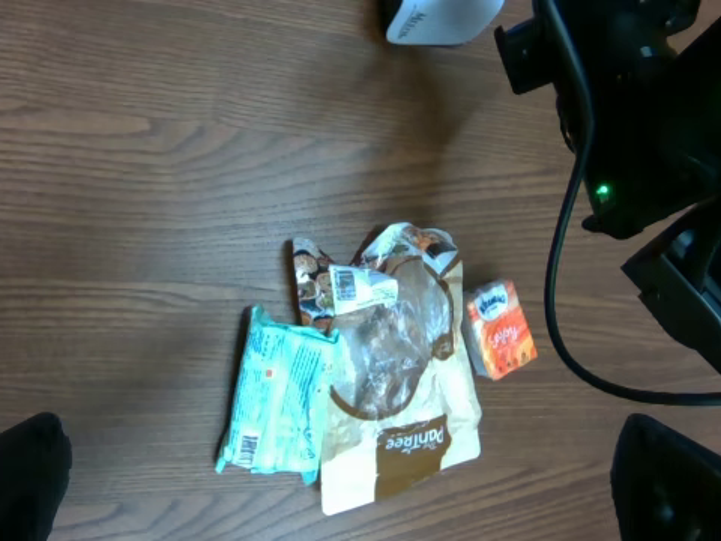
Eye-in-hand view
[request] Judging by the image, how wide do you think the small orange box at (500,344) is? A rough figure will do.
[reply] Just about 6 cm.
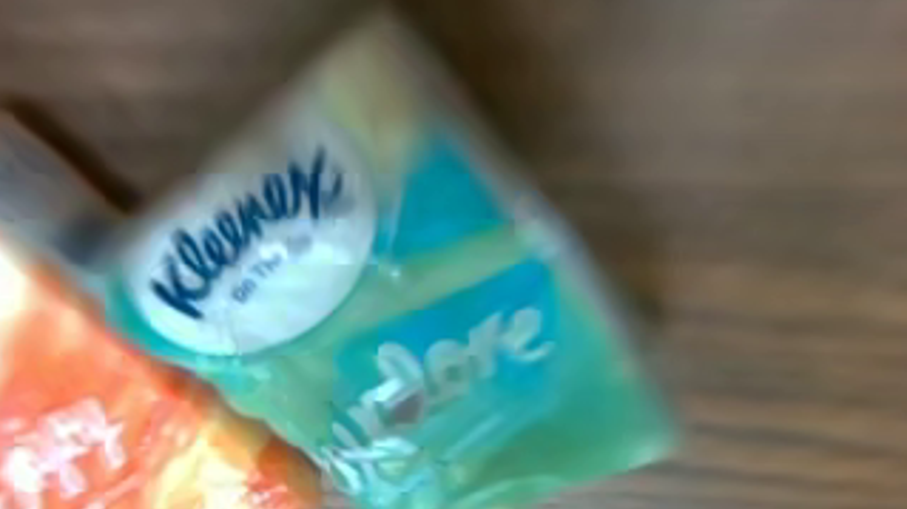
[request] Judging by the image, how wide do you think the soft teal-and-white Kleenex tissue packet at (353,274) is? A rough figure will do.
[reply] Just about 7 cm.
